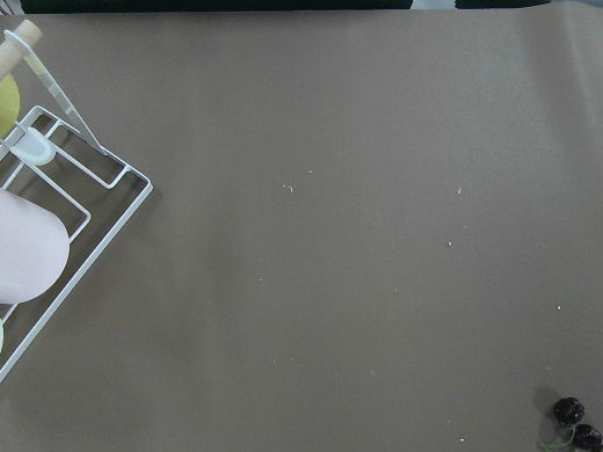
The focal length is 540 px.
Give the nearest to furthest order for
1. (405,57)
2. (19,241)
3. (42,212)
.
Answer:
(19,241)
(42,212)
(405,57)

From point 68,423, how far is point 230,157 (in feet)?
0.89

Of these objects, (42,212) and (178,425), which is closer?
(42,212)

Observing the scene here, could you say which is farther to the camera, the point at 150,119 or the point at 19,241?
the point at 150,119

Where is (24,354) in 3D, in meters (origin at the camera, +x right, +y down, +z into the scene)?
(-0.234, 0.109, 0.451)

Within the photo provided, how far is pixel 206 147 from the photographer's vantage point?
516 millimetres

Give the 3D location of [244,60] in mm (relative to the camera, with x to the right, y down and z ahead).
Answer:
(-57, -164, 545)

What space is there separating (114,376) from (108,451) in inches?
2.38

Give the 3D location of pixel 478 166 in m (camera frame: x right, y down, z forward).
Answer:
(0.174, -0.059, 0.537)

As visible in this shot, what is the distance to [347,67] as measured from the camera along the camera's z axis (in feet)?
1.81

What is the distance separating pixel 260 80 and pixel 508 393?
376 millimetres

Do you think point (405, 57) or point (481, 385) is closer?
point (481, 385)

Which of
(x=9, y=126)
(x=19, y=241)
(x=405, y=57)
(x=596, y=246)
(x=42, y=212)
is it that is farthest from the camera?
(x=405, y=57)

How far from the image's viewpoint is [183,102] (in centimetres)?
52.7

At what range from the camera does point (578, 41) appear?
58.7 centimetres

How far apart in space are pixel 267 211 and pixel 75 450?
0.853ft

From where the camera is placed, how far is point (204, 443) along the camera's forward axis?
1.456 ft

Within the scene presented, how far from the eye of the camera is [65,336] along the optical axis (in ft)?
1.50

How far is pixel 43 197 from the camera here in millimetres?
488

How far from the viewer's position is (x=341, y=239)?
1.652 ft

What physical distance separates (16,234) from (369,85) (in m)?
0.36

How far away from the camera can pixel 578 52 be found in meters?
0.58

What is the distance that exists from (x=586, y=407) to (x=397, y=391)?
17.4 cm
